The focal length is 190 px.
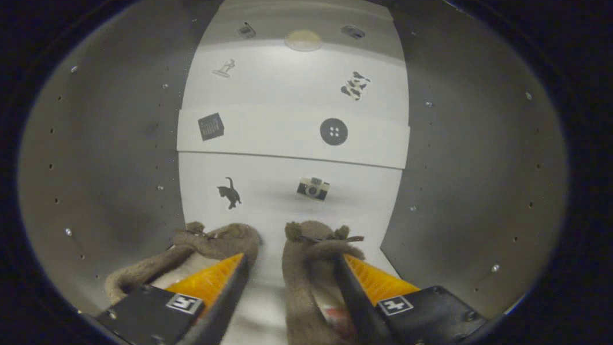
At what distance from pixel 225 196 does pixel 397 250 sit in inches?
10.93

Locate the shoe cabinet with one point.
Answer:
(106,164)

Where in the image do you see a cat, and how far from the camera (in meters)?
(230, 193), 0.262 meters

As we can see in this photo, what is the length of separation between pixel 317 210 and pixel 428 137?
19.8 cm

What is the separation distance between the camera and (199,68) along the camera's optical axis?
221mm

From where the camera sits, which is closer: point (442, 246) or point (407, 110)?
point (442, 246)

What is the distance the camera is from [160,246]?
19.7 centimetres

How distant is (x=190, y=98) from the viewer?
22.9 centimetres

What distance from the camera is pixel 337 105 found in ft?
0.811

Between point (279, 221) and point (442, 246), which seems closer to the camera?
point (442, 246)

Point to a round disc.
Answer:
(303, 40)

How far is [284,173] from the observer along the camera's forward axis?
261 millimetres

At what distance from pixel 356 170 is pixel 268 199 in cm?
13.6

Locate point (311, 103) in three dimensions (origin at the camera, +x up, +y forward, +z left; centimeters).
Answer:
(10.9, 24.5, -0.9)

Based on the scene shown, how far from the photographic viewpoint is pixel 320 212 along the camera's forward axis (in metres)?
0.275

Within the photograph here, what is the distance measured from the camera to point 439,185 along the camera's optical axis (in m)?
0.180

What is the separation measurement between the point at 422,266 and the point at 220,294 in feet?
0.727

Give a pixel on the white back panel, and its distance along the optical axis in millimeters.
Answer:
[290,141], 253 millimeters

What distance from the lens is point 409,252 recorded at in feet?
0.683

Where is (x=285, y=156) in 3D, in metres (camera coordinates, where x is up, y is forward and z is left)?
(0.025, 0.256, 0.028)
